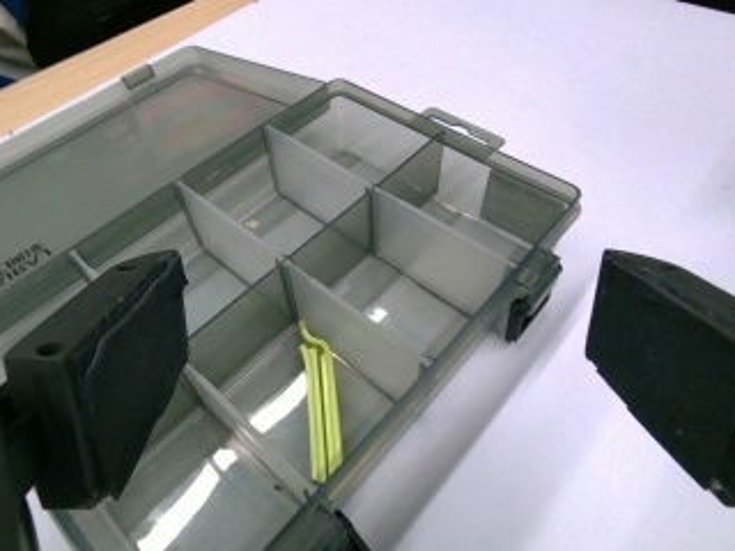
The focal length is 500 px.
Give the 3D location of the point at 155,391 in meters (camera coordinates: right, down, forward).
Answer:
(-0.038, 0.021, 0.087)

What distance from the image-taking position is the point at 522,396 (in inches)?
7.33

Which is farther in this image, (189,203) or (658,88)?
(658,88)

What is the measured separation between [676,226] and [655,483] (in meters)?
0.126

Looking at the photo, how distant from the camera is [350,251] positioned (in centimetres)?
20.9

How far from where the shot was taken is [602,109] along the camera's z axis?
0.965ft

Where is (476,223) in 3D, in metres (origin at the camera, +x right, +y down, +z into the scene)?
(0.051, -0.024, 0.237)

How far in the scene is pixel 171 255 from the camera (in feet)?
0.316

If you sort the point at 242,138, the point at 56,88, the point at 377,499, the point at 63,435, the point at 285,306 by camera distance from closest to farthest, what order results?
the point at 63,435, the point at 377,499, the point at 285,306, the point at 242,138, the point at 56,88

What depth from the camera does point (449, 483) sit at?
167 mm

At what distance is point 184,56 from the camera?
321 millimetres

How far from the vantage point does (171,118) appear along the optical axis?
0.291 meters

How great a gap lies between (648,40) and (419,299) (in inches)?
10.71

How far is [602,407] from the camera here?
183 millimetres

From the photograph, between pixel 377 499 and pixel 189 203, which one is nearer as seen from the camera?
pixel 377 499

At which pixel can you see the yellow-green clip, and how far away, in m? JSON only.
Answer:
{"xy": [322, 402], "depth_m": 0.180}

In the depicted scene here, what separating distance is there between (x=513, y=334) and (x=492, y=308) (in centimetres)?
2.9

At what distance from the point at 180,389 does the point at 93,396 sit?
11.0 centimetres
